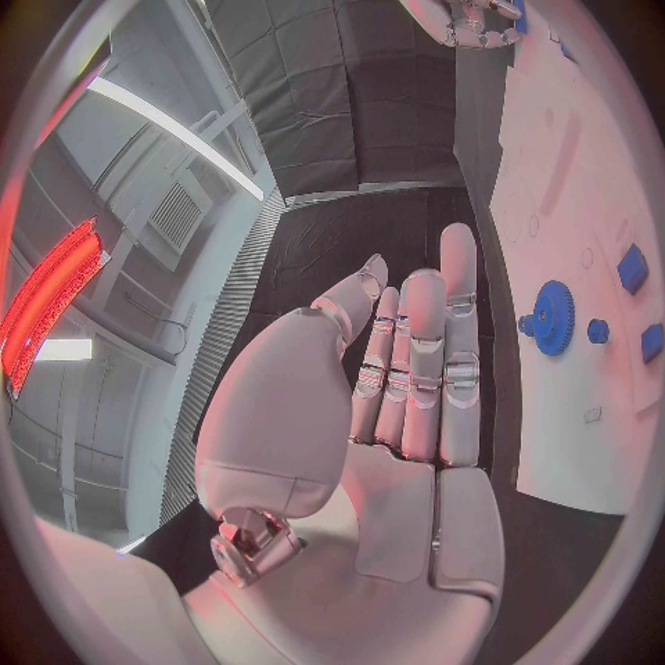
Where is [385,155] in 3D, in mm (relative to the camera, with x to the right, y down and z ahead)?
(338, -982, 1047)

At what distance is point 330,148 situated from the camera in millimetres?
1024

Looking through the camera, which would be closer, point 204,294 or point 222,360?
point 222,360

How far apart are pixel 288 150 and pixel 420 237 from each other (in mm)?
1018

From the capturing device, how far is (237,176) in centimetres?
131.9

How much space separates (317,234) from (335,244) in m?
0.166

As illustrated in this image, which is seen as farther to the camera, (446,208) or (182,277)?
(182,277)

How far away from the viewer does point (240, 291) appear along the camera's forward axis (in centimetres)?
118.5

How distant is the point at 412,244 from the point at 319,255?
1.719 feet

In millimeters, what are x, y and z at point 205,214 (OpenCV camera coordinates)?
(-1402, -1026, 1562)

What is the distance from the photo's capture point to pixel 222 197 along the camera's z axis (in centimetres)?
179.2

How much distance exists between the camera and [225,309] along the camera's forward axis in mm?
1180

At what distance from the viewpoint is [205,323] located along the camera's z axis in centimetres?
120.5

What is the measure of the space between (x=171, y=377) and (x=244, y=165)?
231.0 cm

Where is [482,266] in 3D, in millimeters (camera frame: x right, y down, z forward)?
(751, -276, 768)

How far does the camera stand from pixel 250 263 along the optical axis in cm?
125.6

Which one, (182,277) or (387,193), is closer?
(387,193)

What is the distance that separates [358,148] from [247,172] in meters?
1.884

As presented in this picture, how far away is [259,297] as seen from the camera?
1.092m

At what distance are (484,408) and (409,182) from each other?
1.220m

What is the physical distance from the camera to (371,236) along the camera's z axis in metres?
0.997
